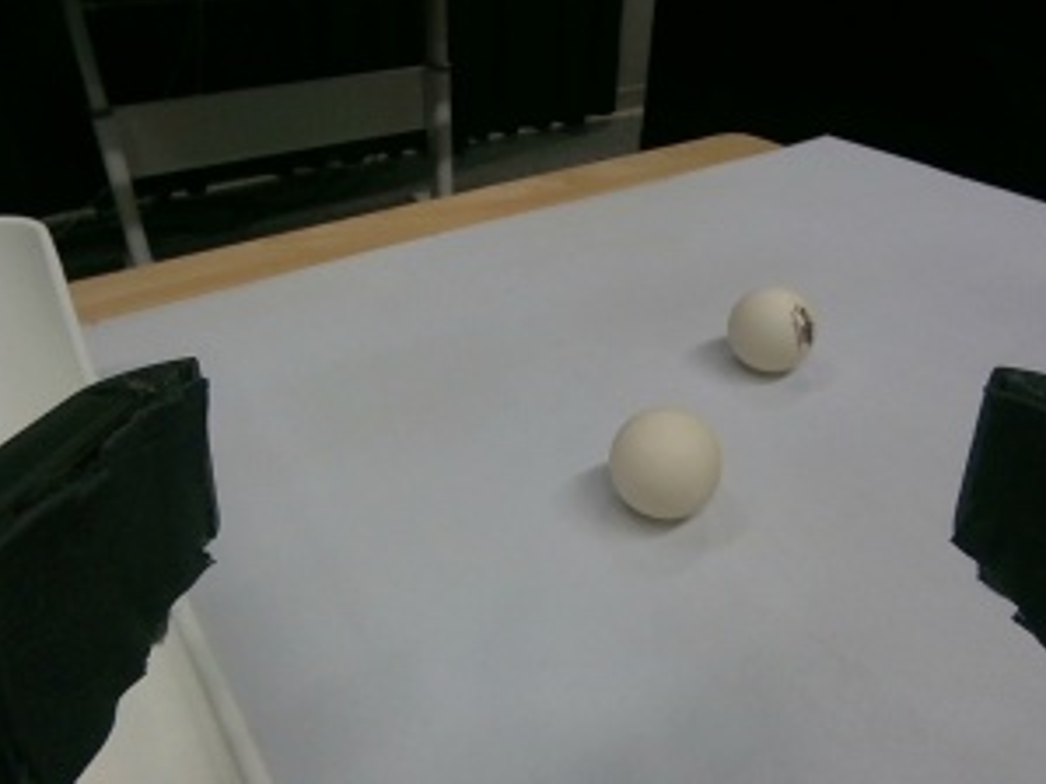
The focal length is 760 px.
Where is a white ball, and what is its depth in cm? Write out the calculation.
Location: (666, 446)
Edges: (610, 465), (718, 465)
Apparent size = 718 - 610 = 108 px
Physical size ~ 3.8 cm
Distance from the camera = focal length * physical size / apparent size = 760 * 3.8 / 108 = 26.7 cm
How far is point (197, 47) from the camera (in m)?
1.664
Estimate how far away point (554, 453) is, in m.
0.309
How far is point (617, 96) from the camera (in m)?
2.808
